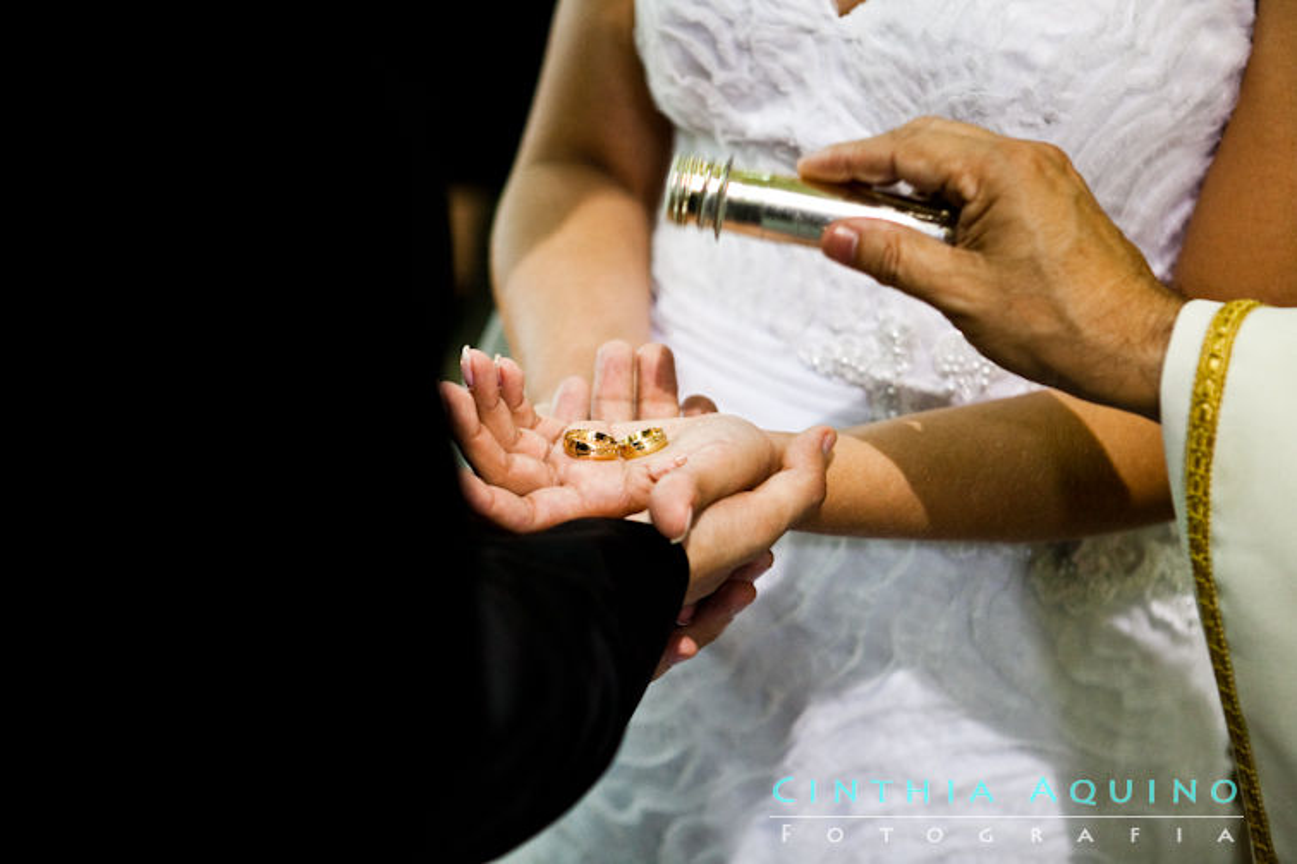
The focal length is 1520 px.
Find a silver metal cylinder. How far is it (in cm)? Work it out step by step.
Pixel: (785, 203)
Endpoints: (665, 193), (957, 220)
Size in the image = √((957 − 665)² + (220 − 193)²) = 293 px
Real size ≈ 14.0 cm
Depth = focal length × real size ÷ size in the image = 1520 × 14.0 ÷ 293 = 72.6 cm
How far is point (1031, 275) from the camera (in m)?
0.715
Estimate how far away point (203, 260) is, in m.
0.464
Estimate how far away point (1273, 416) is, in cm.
70.1
